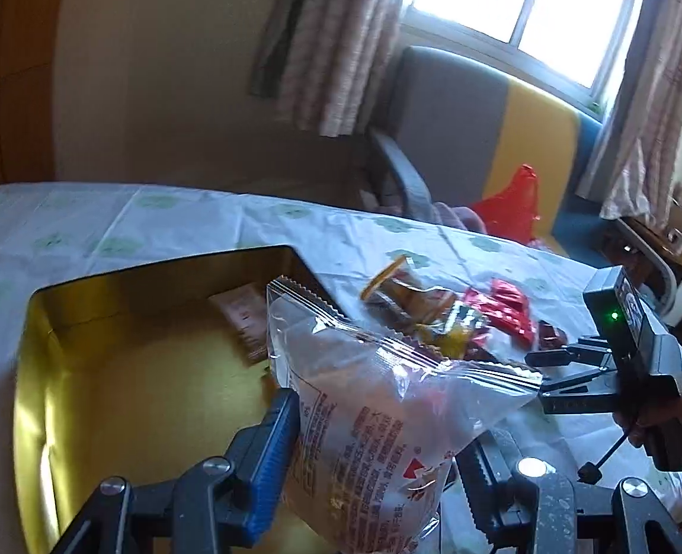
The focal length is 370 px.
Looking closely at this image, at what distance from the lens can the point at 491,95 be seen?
1.091 meters

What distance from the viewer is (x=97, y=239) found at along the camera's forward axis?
0.397 m

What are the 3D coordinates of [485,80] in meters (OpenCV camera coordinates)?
(0.488, -0.699, 1.070)

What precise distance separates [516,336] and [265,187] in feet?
4.193

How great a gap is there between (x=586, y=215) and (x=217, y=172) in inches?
62.88

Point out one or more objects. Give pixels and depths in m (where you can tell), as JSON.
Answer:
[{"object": "gold-lined box", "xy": [138, 390], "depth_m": 0.262}, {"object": "clear plastic snack bag", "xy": [370, 420]}, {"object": "sofa", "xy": [494, 135], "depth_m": 1.151}]

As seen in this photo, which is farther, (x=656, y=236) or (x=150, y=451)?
(x=656, y=236)

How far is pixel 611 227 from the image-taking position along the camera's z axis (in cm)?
135.9

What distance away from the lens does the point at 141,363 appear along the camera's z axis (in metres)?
0.283

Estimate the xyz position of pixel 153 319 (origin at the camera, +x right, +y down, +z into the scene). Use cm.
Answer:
(-18.6, 3.9, 32.3)

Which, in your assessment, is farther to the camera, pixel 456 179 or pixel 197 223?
pixel 456 179

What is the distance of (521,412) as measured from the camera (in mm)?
329

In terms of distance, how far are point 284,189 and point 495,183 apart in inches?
33.59

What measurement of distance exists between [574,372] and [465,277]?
0.695ft

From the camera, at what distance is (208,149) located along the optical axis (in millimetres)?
1369

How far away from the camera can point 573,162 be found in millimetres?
1216

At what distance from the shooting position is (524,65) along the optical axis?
1.270 m

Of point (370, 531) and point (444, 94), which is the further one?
point (444, 94)
